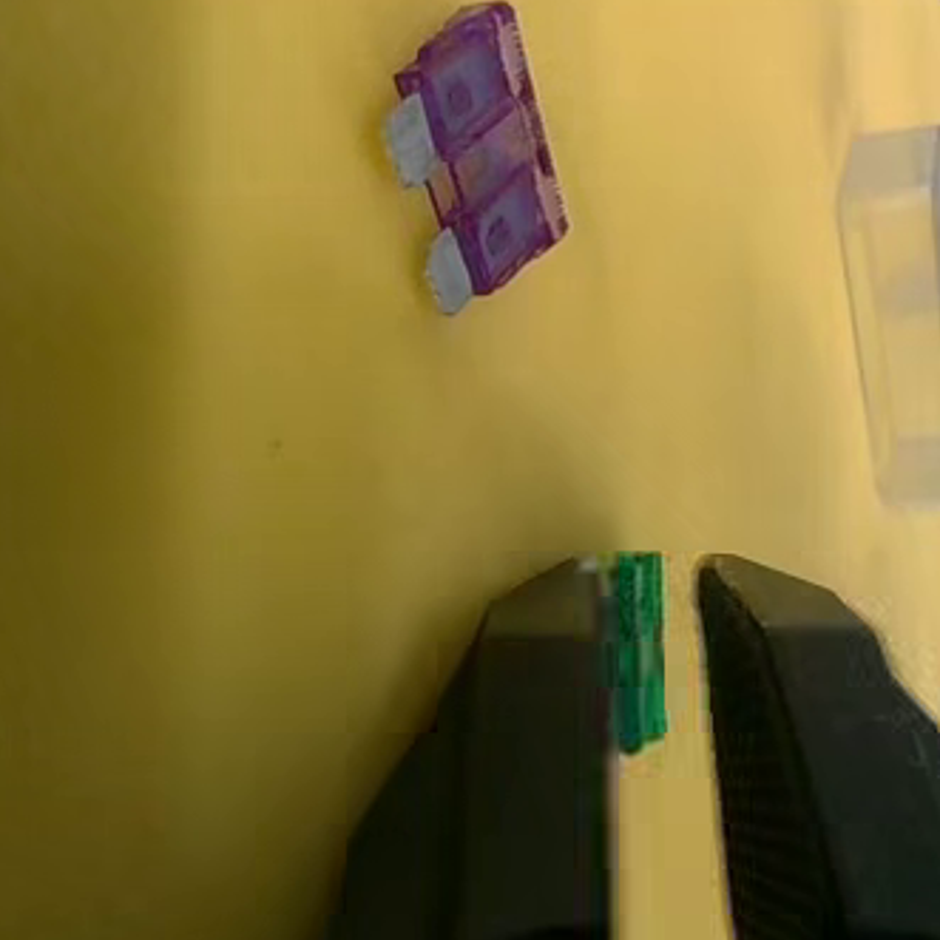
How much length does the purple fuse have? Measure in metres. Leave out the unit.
0.020
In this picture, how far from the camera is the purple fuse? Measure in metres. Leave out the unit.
0.089
